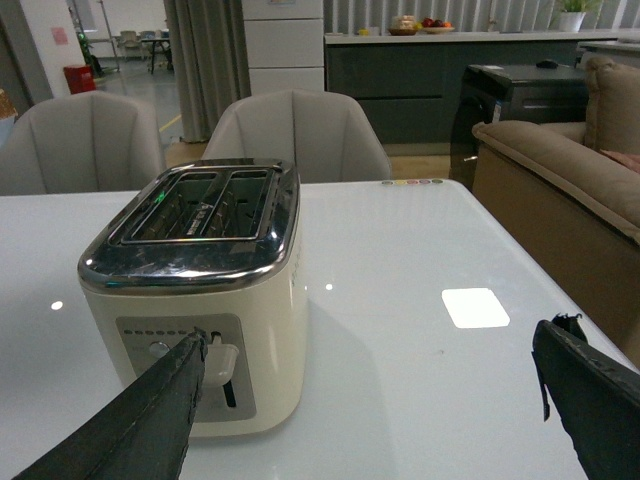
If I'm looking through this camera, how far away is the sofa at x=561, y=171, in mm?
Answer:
Its depth is about 1222 millimeters.
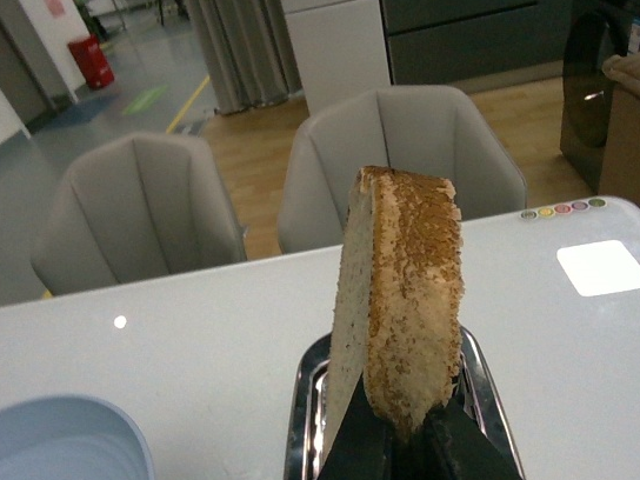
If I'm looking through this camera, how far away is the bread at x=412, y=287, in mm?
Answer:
Its depth is about 81 millimeters.
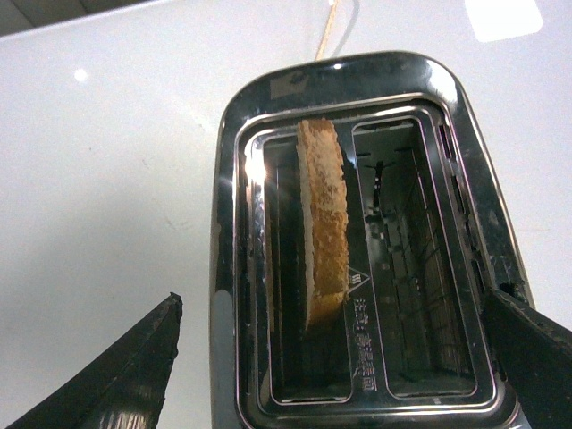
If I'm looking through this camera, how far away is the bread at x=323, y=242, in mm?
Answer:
Its depth is about 149 millimeters.
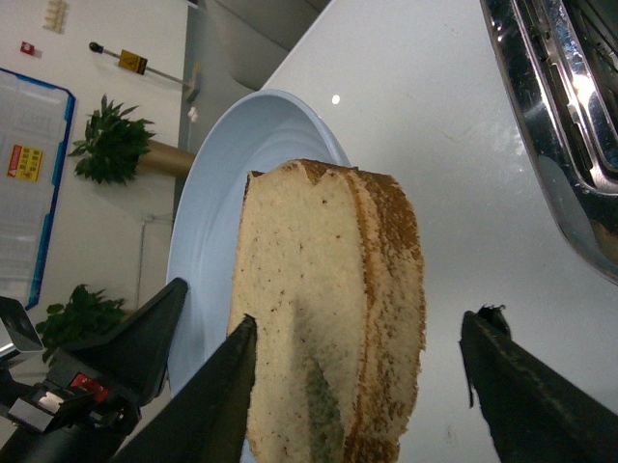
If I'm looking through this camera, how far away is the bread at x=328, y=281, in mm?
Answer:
Its depth is about 101 millimeters.
